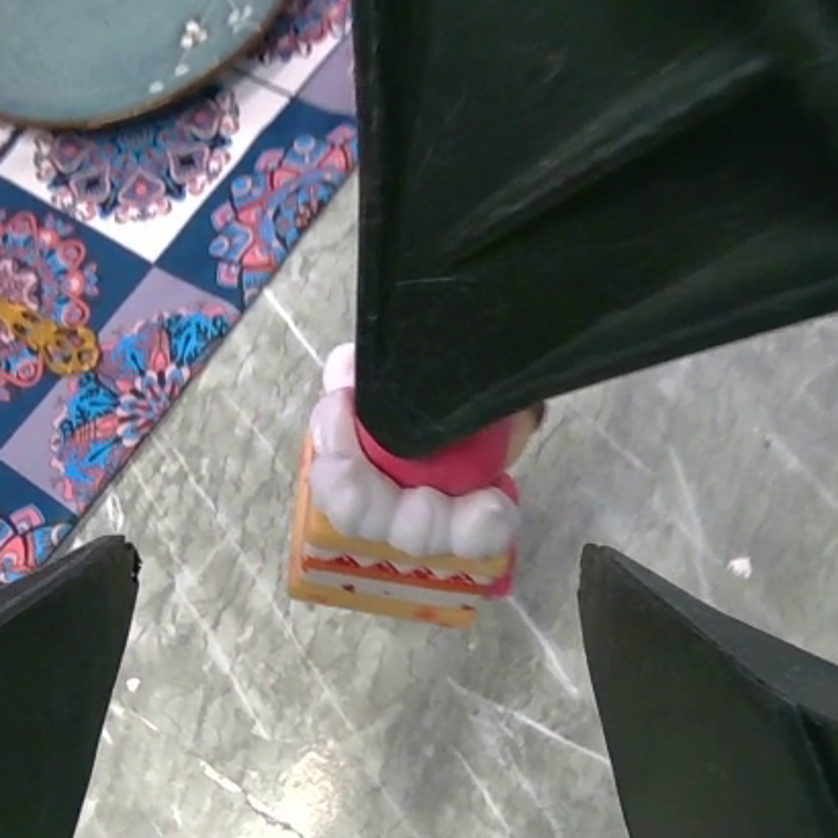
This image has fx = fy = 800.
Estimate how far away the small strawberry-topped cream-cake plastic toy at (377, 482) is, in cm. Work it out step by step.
Physical size ≈ 3.8 cm
Opposite edges: (303, 468), (517, 509)
Size in pixels = √((517 - 303)² + (509 - 468)²) = 218 px
Distance from the camera = focal length · physical size / size in pixels = 800 · 3.8 / 218 = 13.9 cm
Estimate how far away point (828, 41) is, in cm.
6.4
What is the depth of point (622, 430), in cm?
33.3
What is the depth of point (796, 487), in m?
0.317
